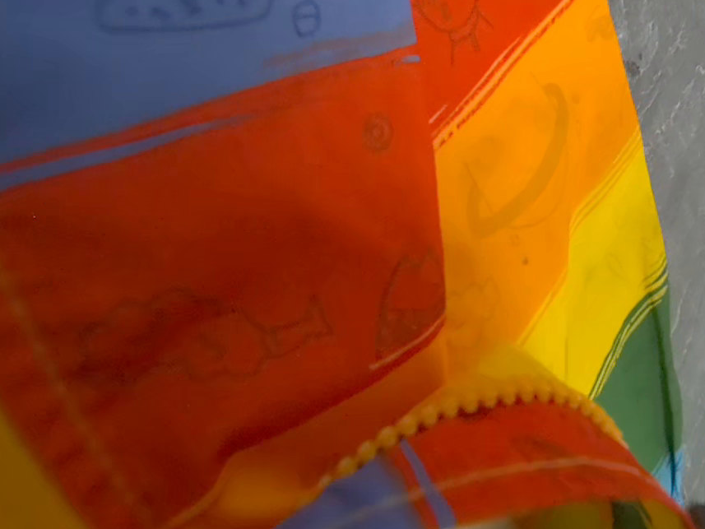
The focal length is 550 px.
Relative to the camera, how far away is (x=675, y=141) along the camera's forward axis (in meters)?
0.216

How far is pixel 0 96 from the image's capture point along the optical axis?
0.252 feet

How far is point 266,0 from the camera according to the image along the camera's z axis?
0.296 feet

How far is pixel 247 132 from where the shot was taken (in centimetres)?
9.3

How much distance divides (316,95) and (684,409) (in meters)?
0.245

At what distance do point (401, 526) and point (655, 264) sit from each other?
17.4cm

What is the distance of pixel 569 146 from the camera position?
153 mm

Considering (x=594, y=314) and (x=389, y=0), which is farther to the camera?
(x=594, y=314)

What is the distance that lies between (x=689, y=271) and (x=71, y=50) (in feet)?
0.836

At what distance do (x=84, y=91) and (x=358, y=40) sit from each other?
4.2cm

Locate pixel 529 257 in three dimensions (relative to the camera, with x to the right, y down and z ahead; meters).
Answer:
(0.047, -0.001, 0.143)

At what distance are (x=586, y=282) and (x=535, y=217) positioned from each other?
0.131 ft

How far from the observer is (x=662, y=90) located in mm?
203

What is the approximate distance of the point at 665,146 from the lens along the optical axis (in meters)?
0.209

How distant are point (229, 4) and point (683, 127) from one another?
21.3 centimetres

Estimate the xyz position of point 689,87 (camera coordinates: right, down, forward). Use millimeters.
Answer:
(153, -76, 222)

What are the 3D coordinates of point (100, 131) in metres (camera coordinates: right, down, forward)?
(-0.031, -0.016, 0.083)

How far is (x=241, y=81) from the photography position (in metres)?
0.091

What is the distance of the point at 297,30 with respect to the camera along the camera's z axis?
9.4 cm
